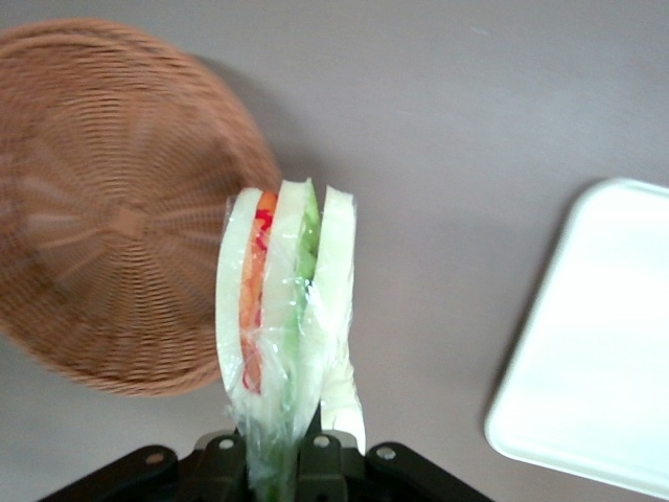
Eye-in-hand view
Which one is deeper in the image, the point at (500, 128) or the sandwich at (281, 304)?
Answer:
The more distant is the point at (500, 128).
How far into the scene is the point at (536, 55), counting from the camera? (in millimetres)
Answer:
Roughly 293 mm.
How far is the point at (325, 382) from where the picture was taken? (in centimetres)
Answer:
Roughly 14.8 cm from the viewpoint.
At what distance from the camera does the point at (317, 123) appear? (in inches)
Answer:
Maybe 12.7 in.
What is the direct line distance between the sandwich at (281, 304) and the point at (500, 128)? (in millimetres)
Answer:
I'd say 251 mm.
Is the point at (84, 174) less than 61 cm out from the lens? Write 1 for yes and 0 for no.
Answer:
1
